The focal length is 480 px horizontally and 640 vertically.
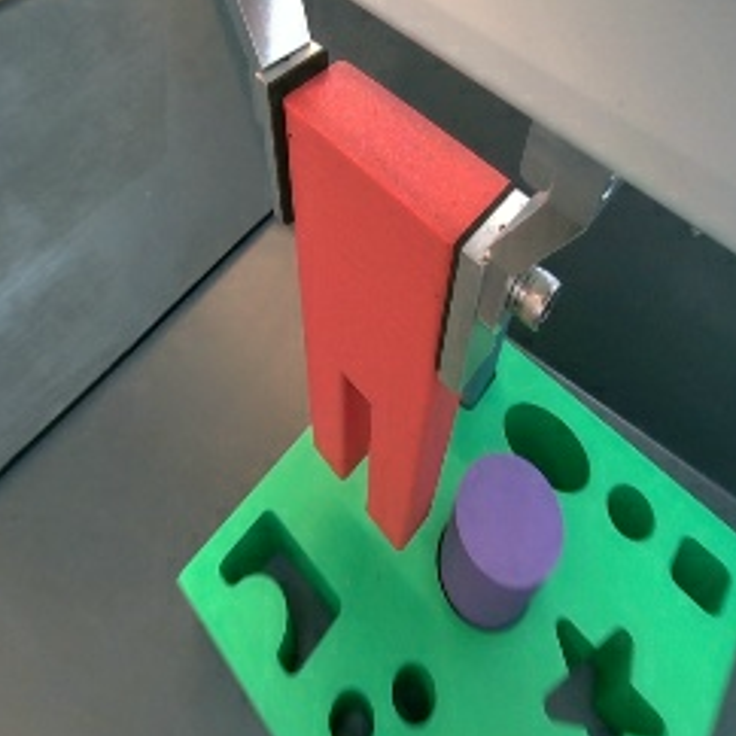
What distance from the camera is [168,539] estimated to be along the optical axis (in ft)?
1.030

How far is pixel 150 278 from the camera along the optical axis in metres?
0.390

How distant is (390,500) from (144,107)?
35.0 cm

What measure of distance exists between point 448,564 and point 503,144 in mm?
229

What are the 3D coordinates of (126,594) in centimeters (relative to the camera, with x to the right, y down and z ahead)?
(-15.4, 10.9, 29.7)

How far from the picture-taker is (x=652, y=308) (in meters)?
0.325

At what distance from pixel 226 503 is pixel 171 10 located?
13.17 inches

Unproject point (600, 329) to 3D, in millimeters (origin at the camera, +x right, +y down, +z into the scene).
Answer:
(170, -21, 351)

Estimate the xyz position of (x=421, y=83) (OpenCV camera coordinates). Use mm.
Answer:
(41, -165, 365)

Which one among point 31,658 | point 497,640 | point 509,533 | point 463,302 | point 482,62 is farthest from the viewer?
point 31,658

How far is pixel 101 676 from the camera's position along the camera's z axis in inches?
10.84

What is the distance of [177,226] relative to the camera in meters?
0.406

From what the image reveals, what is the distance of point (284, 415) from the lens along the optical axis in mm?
360

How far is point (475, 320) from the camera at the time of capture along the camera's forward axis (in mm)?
115

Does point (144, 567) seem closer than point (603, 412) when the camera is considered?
Yes

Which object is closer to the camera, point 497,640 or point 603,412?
point 497,640

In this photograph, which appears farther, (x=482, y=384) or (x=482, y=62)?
(x=482, y=384)

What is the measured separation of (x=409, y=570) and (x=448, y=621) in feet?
0.092

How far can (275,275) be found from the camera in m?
0.425

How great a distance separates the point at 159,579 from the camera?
0.302 metres

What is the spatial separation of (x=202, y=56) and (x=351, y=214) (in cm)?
38.2

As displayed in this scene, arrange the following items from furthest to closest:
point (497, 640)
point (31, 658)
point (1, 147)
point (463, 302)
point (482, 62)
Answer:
1. point (1, 147)
2. point (31, 658)
3. point (497, 640)
4. point (463, 302)
5. point (482, 62)

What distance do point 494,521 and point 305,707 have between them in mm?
113
